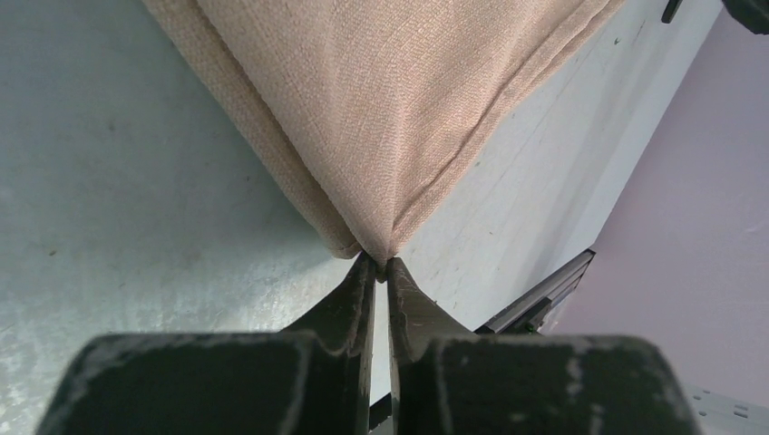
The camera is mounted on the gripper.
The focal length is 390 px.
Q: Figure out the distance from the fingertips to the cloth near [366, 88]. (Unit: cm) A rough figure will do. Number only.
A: 7
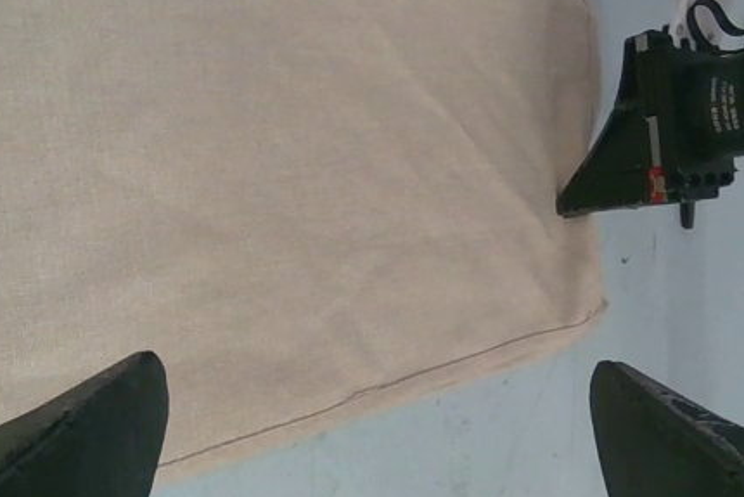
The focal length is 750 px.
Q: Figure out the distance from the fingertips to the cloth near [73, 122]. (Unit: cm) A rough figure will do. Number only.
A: 20
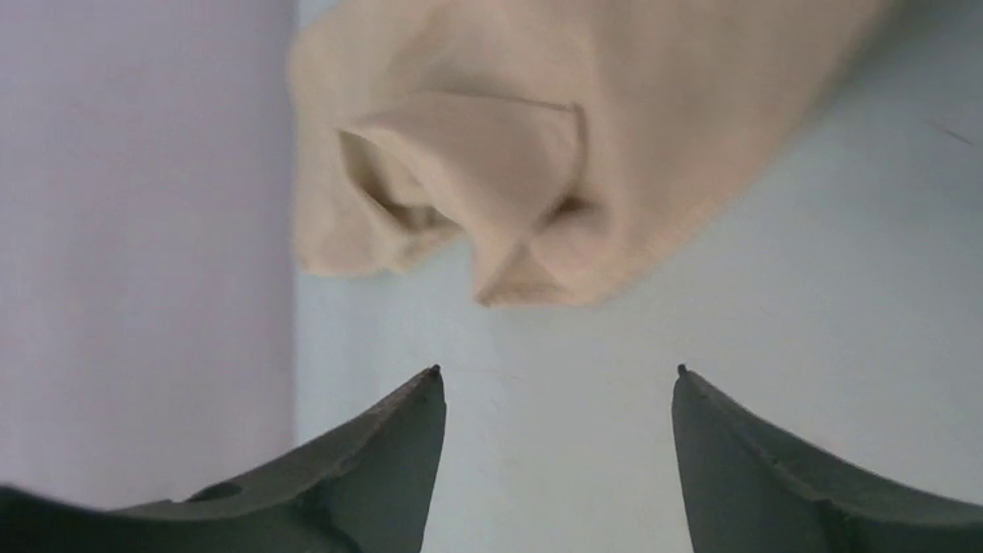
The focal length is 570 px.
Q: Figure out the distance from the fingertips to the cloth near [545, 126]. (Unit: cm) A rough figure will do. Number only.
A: 19
